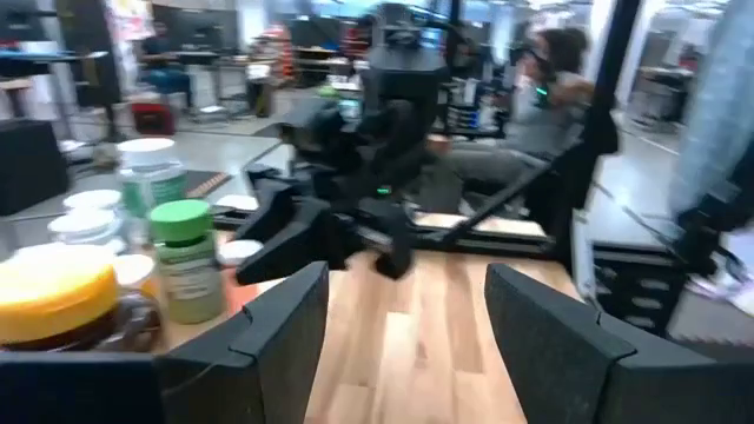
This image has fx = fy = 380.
the cap at (179, 218) less than 530 millimeters from the end effector fingertips
[A] No
[B] Yes
Answer: [B]
